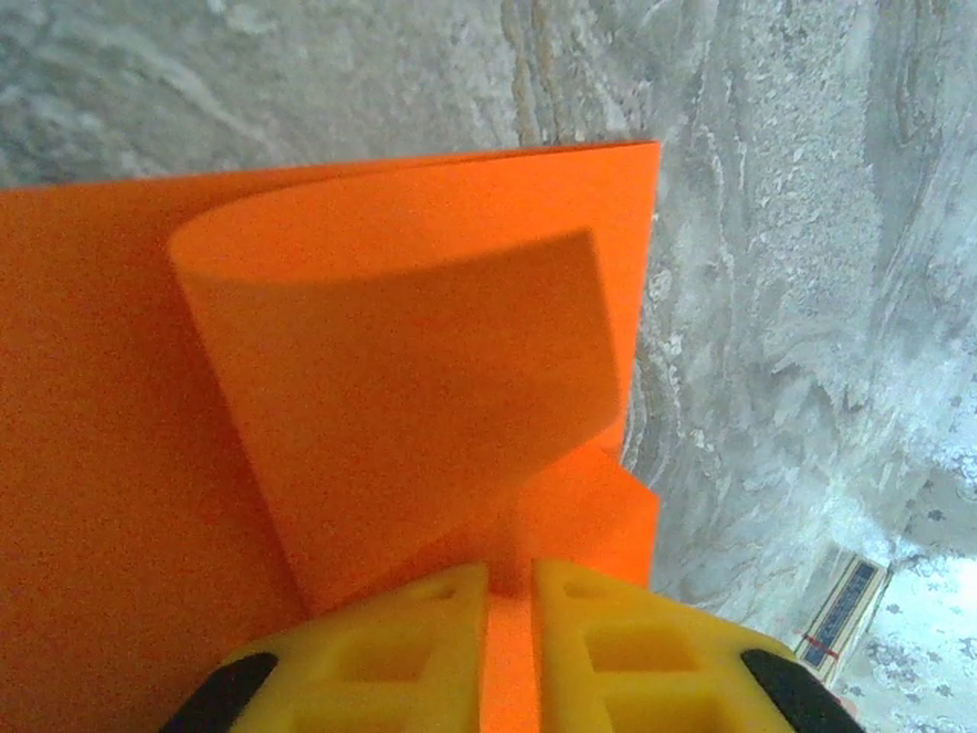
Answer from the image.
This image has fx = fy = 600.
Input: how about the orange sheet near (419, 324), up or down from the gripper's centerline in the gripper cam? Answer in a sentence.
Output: In the wrist camera image, pointing straight at the orange sheet near (419, 324) requires the gripper to move up.
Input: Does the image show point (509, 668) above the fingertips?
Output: No.
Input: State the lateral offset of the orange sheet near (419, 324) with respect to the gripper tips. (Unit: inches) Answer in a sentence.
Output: In the left-right direction, the orange sheet near (419, 324) is displaced from the claw by 0.4 inches left.
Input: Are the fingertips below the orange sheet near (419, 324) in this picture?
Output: Yes.
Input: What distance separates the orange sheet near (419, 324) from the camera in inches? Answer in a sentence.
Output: The camera is separated from the orange sheet near (419, 324) by 2.6 inches.
